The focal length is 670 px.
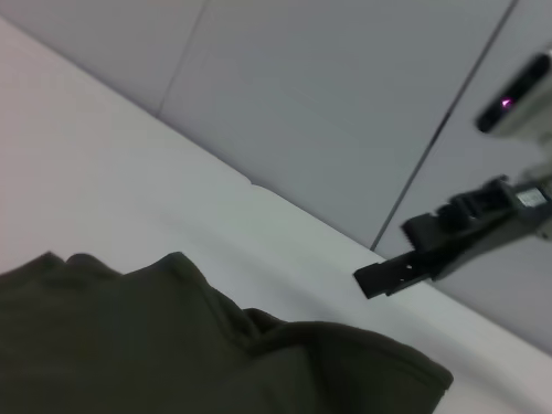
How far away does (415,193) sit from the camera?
2.825ft

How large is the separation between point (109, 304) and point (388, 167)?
1.662ft

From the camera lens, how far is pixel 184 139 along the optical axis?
38.00 inches

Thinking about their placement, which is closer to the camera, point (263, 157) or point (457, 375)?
point (457, 375)

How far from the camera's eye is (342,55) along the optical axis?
2.893 ft

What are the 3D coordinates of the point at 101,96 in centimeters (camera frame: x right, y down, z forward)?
(-24.8, -15.7, 95.8)

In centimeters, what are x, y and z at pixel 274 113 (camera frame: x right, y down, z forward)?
(-0.2, -13.0, 92.8)

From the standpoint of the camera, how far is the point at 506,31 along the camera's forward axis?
0.801 m

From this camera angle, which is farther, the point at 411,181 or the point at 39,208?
the point at 411,181

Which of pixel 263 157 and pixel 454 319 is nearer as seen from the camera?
pixel 454 319

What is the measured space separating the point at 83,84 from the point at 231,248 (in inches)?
17.67

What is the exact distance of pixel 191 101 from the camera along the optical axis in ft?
3.208

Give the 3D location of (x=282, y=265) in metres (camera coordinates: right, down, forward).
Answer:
(0.006, 0.059, 0.677)

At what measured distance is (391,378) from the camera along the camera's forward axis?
0.373 meters

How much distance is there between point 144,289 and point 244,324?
0.077m

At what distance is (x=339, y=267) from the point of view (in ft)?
2.479

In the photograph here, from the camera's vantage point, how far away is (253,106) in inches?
37.00

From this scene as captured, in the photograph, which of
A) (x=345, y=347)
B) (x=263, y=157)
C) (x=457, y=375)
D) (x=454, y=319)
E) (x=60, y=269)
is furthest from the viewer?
(x=263, y=157)

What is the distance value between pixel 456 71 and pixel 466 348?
13.31 inches

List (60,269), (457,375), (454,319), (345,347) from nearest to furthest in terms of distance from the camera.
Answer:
1. (345,347)
2. (60,269)
3. (457,375)
4. (454,319)

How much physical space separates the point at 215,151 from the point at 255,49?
0.155m

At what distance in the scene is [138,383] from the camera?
15.19 inches

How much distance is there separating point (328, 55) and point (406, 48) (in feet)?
0.341
